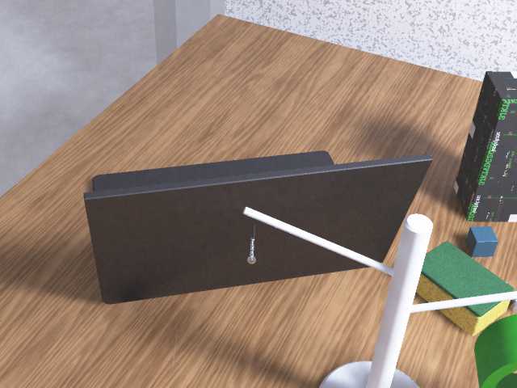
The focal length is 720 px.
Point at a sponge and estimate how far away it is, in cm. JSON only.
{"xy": [461, 281], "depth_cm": 82.6}
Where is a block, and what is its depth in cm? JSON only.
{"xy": [481, 242], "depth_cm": 89.6}
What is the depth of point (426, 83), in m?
1.235
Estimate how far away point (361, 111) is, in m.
1.162
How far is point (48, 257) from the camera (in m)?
0.884
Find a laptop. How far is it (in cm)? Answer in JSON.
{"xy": [216, 231], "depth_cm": 74.5}
